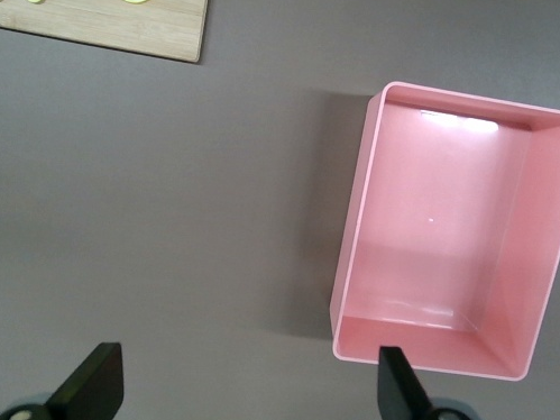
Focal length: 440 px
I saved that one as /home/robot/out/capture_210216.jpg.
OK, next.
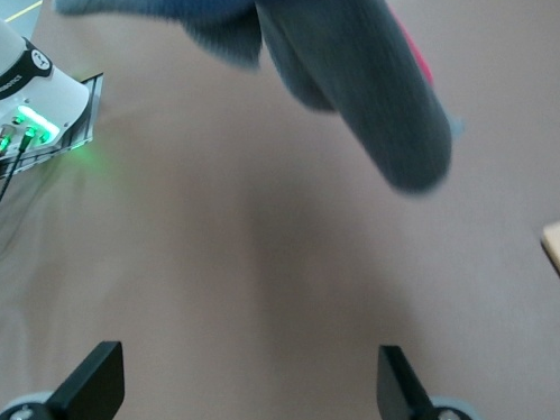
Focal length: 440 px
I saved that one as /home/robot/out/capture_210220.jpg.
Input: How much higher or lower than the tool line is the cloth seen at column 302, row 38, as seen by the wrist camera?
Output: 12.9 cm up
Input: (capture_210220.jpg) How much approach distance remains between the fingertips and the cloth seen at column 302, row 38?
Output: about 5.5 cm
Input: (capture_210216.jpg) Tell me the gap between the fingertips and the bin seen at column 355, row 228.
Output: about 34.7 cm
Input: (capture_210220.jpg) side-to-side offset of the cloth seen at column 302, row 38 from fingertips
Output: 2.0 cm right
